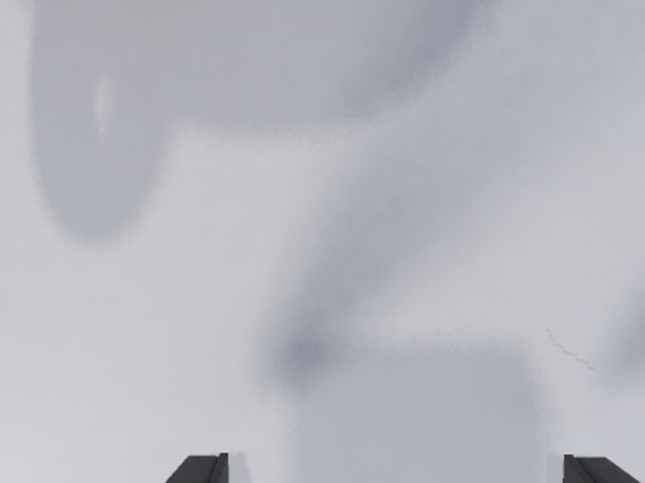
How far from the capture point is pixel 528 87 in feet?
0.315

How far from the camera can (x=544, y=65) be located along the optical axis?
9.5 centimetres

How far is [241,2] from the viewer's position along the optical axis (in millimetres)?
93

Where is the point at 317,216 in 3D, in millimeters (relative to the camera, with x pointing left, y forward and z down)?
(1, 100, -4)

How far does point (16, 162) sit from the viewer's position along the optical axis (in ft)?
0.322

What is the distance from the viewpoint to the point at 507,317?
10.3 cm

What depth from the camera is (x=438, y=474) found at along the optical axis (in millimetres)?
109

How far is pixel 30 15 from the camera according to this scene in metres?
0.094

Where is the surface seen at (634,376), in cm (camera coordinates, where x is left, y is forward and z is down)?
(-5.2, 10.5, 2.2)

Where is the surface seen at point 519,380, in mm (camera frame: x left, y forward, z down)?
(-33, 105, 23)

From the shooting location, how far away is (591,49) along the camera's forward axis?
95 millimetres

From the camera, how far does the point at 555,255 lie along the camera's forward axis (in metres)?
0.101
